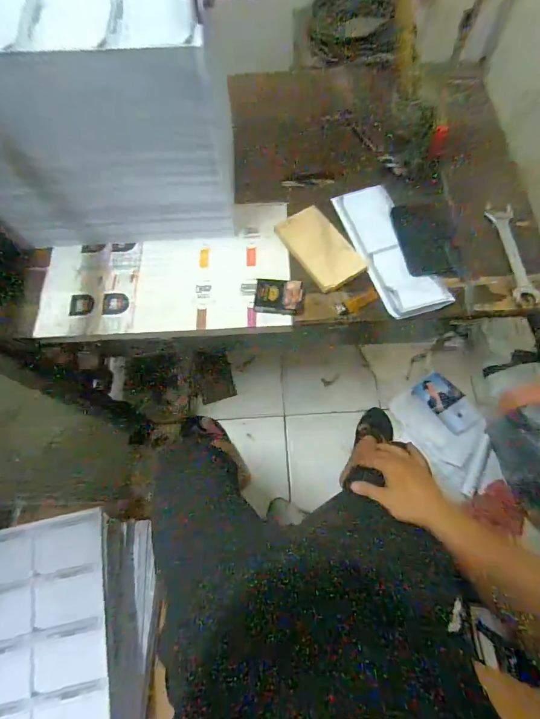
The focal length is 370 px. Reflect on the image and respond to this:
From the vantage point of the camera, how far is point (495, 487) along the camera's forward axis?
1.012 meters

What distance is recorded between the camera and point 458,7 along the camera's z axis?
117.3 cm

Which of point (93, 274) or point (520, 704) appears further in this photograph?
point (93, 274)

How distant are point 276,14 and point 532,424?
137.9 centimetres

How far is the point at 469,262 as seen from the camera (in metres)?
0.689

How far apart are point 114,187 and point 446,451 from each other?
105.0cm

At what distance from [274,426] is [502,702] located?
84.5 cm

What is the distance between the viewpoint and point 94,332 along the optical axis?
67.9 cm

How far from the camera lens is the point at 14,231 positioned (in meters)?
0.673

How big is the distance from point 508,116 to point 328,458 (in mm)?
1358

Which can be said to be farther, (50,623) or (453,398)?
(453,398)

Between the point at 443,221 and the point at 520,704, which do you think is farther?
the point at 443,221

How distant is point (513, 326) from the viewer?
103.0 centimetres

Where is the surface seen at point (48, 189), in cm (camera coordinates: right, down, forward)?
(-39.4, -30.3, 65.1)

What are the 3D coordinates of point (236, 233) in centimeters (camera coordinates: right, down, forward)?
(-6.7, -25.4, 73.6)

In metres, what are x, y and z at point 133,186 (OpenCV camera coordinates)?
(-0.265, -0.335, 0.709)

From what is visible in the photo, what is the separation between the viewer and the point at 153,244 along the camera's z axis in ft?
2.397

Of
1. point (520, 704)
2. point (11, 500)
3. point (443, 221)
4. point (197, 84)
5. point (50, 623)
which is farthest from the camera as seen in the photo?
point (11, 500)

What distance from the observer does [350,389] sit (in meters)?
1.158

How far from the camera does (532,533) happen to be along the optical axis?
0.917 metres

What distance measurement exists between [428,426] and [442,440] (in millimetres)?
52

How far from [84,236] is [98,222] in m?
0.040

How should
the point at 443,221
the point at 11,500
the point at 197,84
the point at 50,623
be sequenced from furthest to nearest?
the point at 11,500, the point at 50,623, the point at 443,221, the point at 197,84
